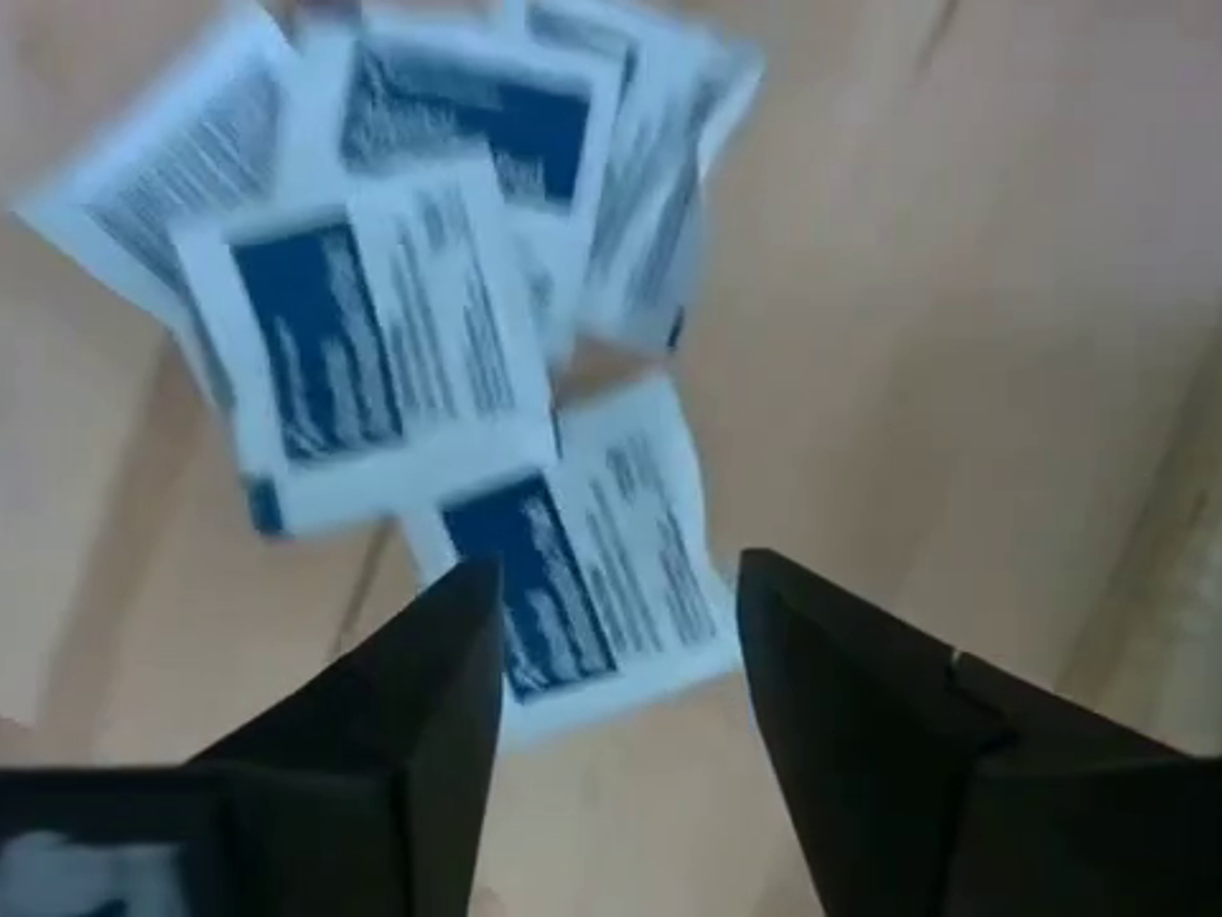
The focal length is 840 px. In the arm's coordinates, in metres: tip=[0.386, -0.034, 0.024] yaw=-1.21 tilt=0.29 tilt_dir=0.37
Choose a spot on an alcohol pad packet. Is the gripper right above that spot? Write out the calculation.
Alcohol pad packet: at (352, 281)
Spot straight below the gripper: (621, 555)
Offset right in the picture: about -0.043 m
Offset up in the picture: about 0.045 m
Picture right, in the arm's axes = (cos(yaw), sin(yaw)) = (cos(-1.21), sin(-1.21)) = (0.353, -0.936)
Picture up, in the arm's axes = (-sin(yaw), cos(yaw)) = (0.936, 0.353)
Move = offset right * picture right + offset up * picture up = -0.043 * (0.353, -0.936) + 0.045 * (0.936, 0.353) = (0.027, 0.056) m
Target = tip + move = (0.386, -0.034) + (0.027, 0.056) = (0.413, 0.022) m
Distance to move = sqrt(0.027^2 + 0.056^2) = 0.062 m
Lined up (within 0.02 m)? 0.062 >= 0.02, so no
